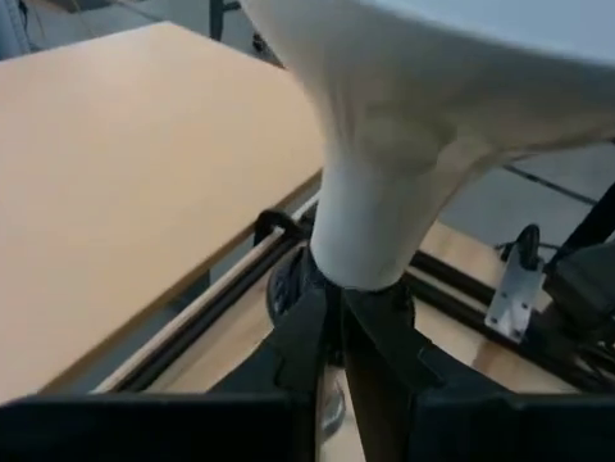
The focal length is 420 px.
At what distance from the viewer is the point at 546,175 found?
2116mm

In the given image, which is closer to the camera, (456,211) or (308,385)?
(308,385)

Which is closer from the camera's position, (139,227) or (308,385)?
(308,385)

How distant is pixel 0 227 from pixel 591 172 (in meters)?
2.546

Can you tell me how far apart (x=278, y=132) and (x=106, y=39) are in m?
0.557

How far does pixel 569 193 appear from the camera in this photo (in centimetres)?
203.9

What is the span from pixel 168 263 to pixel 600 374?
1.827ft

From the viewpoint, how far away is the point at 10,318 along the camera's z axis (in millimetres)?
453

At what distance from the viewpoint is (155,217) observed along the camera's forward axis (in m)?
0.602

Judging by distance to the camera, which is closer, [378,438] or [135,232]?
[378,438]

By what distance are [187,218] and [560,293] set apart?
0.490m

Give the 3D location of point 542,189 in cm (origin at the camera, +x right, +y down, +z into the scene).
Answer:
(114.0, -20.2, 203.1)

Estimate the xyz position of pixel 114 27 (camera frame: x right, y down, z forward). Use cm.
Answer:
(-125.2, -131.9, 265.0)

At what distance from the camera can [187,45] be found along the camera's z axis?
105.3 centimetres

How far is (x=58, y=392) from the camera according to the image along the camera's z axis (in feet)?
1.363

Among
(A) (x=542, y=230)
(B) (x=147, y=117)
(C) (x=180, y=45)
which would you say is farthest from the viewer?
(A) (x=542, y=230)

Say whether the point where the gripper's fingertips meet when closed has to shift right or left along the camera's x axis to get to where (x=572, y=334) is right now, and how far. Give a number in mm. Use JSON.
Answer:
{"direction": "right", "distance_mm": 298}

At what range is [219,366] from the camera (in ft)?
1.517

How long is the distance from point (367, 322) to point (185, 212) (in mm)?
574

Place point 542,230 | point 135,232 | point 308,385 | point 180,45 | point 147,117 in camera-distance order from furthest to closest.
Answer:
1. point 542,230
2. point 180,45
3. point 147,117
4. point 135,232
5. point 308,385

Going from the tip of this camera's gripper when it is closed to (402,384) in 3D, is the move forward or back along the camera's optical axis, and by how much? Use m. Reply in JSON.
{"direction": "back", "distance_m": 0.048}

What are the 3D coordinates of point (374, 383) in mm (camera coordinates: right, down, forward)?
(12, 27, 75)

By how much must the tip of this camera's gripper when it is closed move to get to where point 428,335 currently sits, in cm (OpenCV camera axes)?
(14.8, 11.4, 42.5)

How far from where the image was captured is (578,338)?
47.6cm

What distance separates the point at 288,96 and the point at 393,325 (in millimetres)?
908

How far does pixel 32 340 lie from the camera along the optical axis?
44.0 cm

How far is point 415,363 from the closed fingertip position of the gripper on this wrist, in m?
0.045
